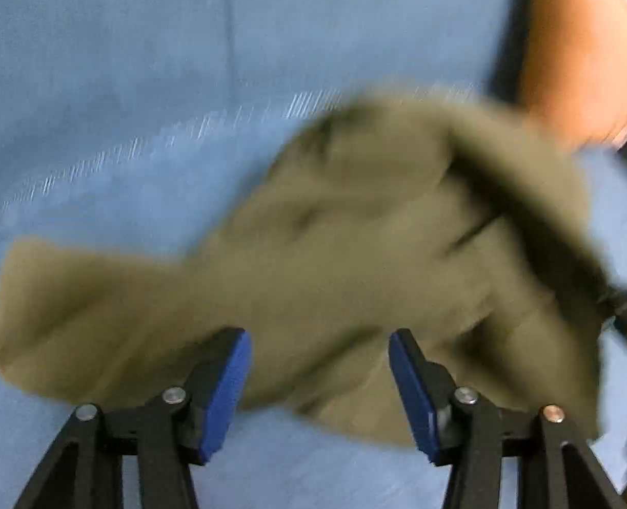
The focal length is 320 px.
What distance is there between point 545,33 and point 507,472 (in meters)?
0.55

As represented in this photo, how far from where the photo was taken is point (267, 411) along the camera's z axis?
0.654ft

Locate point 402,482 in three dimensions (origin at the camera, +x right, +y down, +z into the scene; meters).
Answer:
(0.066, 0.172, 0.185)

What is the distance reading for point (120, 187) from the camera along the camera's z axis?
0.25m

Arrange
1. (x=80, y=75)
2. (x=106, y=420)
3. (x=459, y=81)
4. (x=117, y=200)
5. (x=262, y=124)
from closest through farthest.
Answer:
1. (x=106, y=420)
2. (x=80, y=75)
3. (x=117, y=200)
4. (x=262, y=124)
5. (x=459, y=81)

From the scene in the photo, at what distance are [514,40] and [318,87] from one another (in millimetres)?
379

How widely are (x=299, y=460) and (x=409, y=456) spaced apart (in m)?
0.08

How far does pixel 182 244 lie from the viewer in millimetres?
239

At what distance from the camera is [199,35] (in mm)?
214

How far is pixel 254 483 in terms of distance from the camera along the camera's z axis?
0.17 meters

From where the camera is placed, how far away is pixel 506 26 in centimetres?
33.7

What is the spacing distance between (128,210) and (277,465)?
0.786 ft

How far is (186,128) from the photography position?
0.28 m

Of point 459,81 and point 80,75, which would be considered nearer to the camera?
point 80,75

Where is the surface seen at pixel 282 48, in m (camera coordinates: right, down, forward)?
(-0.033, -0.210, 0.272)

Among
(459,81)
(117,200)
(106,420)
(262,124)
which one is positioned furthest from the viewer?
(459,81)

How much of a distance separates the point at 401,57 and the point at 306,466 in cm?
45.4

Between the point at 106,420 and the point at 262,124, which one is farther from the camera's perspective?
the point at 262,124

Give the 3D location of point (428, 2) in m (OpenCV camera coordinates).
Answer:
(0.142, -0.315, 0.279)

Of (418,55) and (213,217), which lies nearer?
(213,217)

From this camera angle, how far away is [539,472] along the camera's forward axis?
0.157 feet

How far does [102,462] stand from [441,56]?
0.51 meters

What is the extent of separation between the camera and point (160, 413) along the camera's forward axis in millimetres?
67
